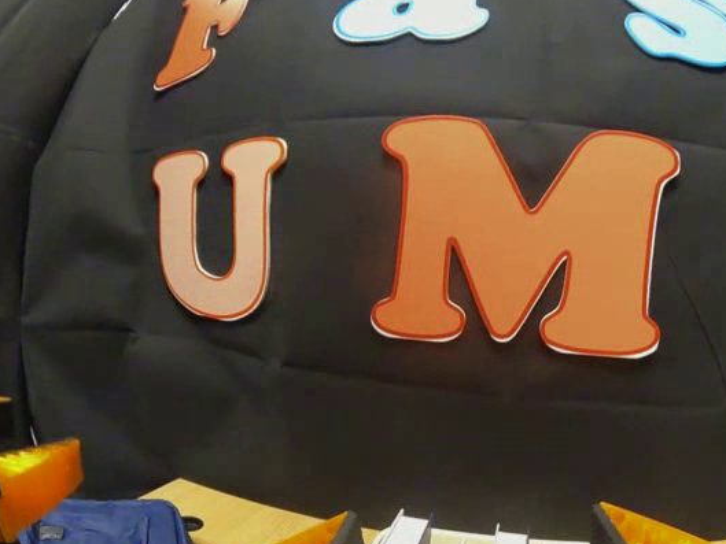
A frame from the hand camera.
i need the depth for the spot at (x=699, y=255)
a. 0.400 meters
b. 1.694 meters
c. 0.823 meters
a
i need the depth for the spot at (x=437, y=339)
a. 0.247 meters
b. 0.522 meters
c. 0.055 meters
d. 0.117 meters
b
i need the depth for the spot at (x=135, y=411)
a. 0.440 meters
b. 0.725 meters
b
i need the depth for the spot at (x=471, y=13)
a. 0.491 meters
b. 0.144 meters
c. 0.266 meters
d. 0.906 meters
a
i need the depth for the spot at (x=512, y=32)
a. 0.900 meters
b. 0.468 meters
b
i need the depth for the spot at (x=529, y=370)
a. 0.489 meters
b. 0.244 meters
a
